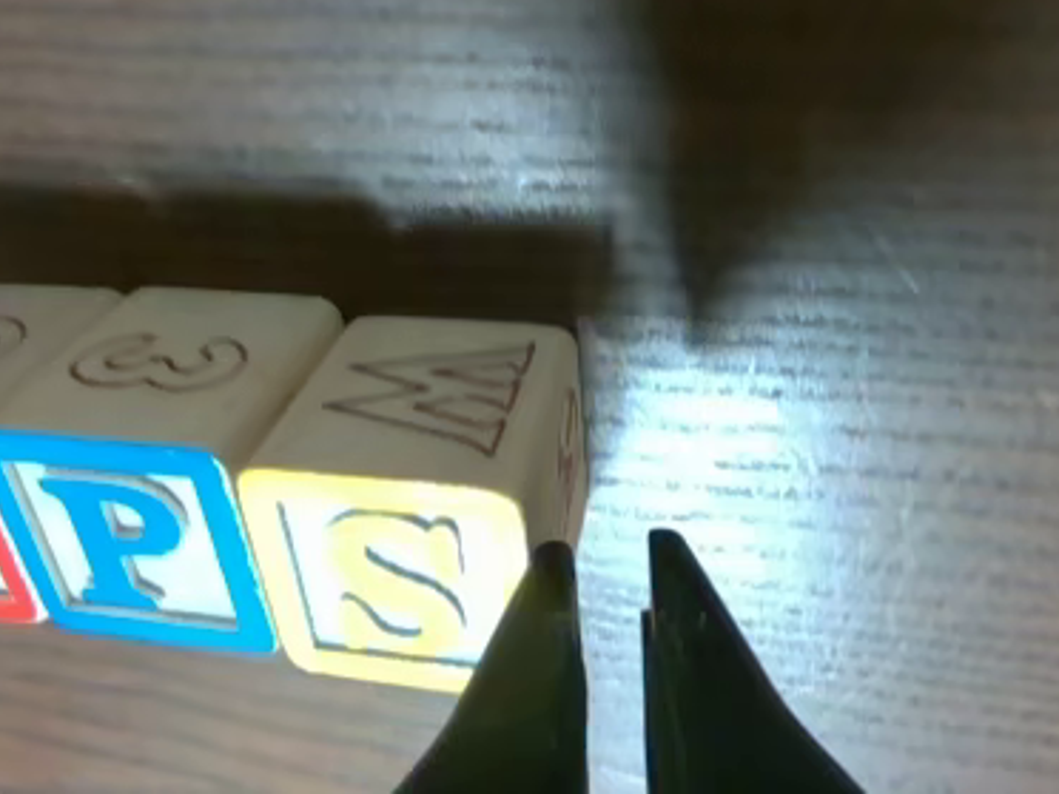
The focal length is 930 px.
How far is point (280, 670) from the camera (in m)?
0.156
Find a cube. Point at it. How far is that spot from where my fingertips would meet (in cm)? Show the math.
Where the fingertips would meet: pixel (584, 616), depth: about 9.5 cm
Cube: pixel (414, 476), depth: about 8.9 cm
Ahead = object depth - fingertip depth = 8.9 - 9.5 = -0.6 cm
Right of the fingertips: about -1.6 cm
Down from the fingertips: about -1.6 cm
Total distance = sqrt(ahead^2 + right^2 + down^2) = sqrt((-0.6)^2 + (-1.6)^2 + (-1.6)^2) = 2.3 cm
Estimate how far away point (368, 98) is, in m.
0.103
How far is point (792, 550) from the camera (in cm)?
12.3
